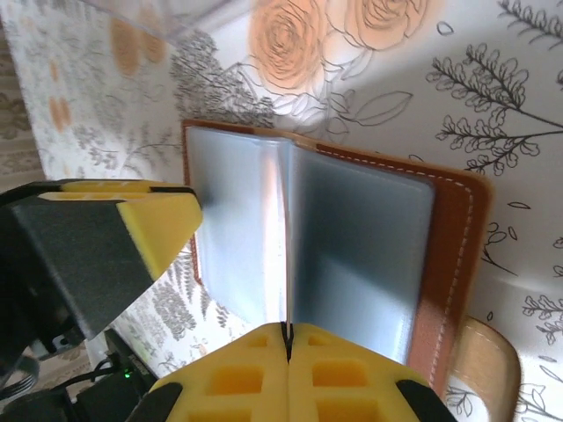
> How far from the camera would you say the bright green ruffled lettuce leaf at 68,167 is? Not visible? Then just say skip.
skip
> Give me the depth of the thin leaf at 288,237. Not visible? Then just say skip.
5.7 in
